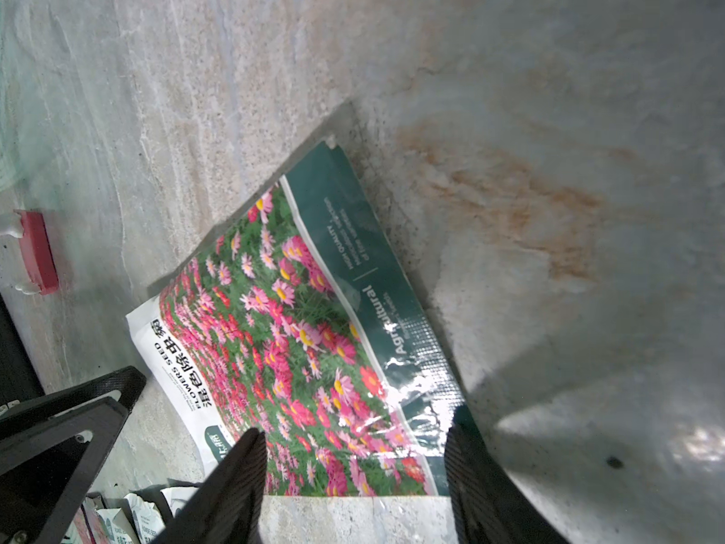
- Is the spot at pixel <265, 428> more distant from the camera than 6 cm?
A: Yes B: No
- A
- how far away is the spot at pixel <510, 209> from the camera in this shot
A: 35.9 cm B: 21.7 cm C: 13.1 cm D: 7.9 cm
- D
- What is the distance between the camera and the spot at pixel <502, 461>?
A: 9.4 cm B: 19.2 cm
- A
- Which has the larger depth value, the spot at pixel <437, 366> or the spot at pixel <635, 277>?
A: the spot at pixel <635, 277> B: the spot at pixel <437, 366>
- B
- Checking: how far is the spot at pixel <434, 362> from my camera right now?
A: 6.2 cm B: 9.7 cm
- B
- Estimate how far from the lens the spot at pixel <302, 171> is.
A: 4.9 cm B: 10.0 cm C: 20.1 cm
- B
